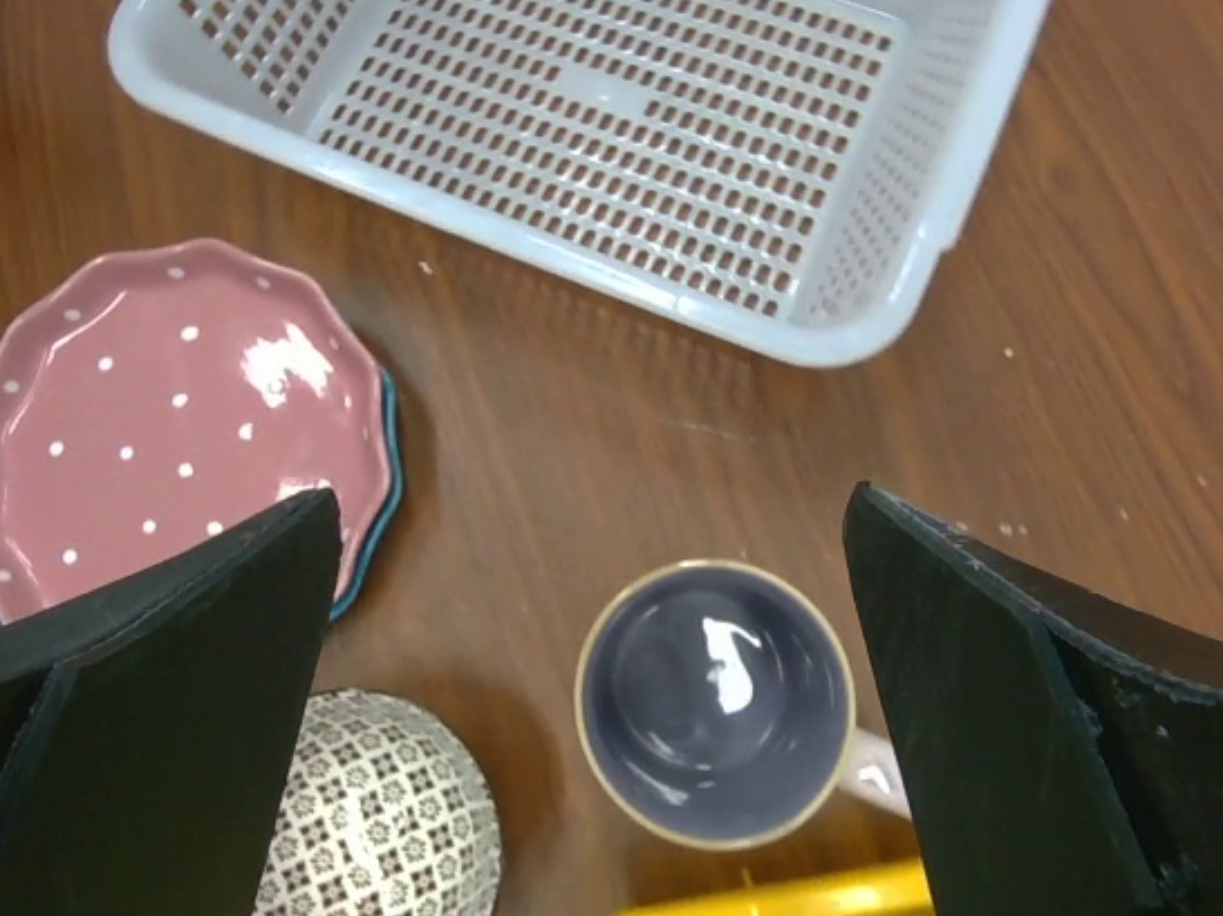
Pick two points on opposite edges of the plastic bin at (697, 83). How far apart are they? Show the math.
Physical span ~ 33.4 cm
Edges: (153, 108), (1006, 108)
Span in pixels = 1006 - 153 = 853 px
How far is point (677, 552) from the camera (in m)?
0.398
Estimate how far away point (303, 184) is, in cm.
45.9
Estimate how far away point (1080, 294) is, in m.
0.413
